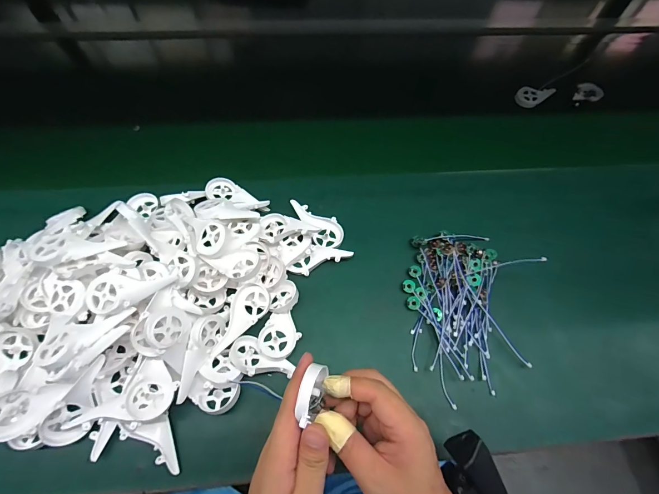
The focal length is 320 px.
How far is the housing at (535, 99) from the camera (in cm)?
65.2
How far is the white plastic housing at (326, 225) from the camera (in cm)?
47.6
